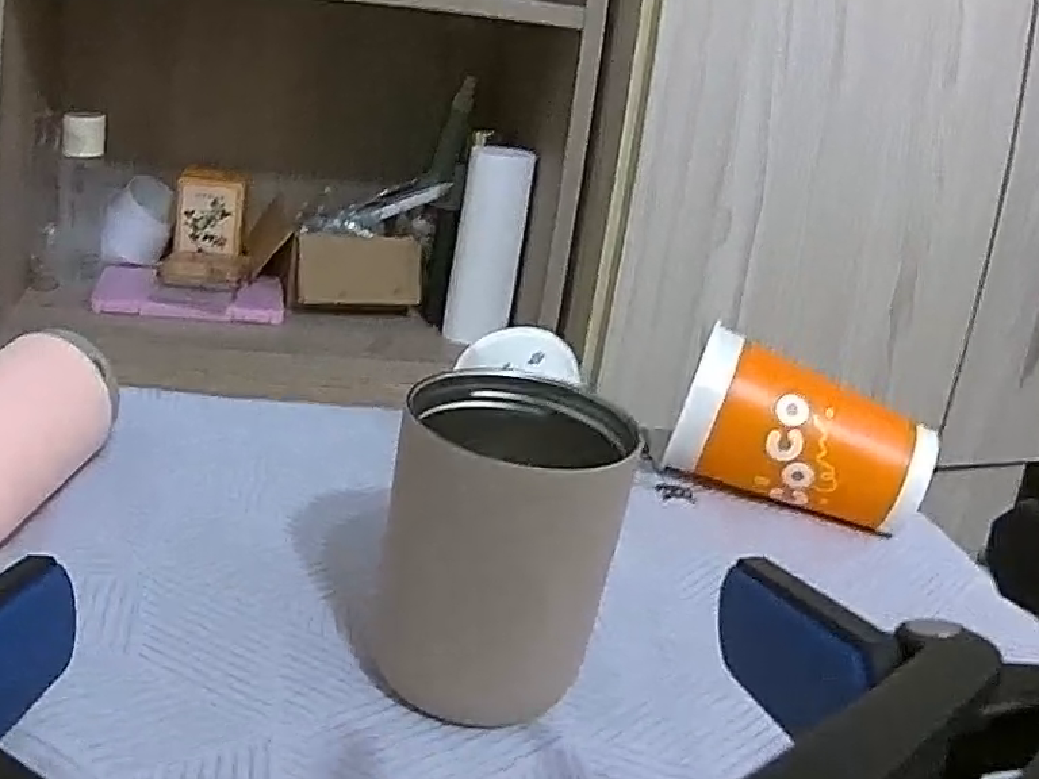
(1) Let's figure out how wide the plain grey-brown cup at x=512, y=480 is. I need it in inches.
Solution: 2.8in
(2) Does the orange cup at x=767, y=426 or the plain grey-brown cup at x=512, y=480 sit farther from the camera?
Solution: The orange cup
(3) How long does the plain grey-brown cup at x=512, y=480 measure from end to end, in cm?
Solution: 11.8cm
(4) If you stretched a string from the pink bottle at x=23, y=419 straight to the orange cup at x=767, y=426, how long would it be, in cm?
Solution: 34.6cm
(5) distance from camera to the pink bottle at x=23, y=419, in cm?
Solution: 38.7cm
